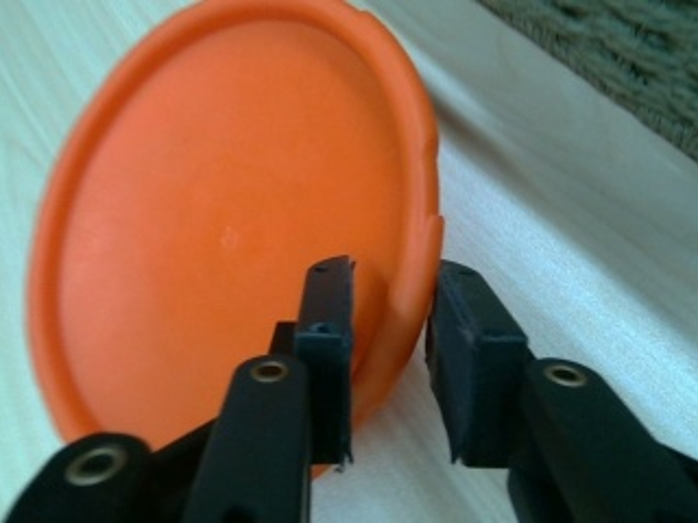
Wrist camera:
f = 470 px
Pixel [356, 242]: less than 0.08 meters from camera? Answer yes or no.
No

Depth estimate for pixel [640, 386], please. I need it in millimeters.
121 millimeters

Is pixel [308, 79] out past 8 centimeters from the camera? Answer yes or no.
Yes

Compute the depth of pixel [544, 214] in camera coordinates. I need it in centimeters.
14.1 centimeters

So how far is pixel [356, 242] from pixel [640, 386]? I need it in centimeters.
8.1 centimeters

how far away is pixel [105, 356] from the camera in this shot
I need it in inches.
5.5 inches

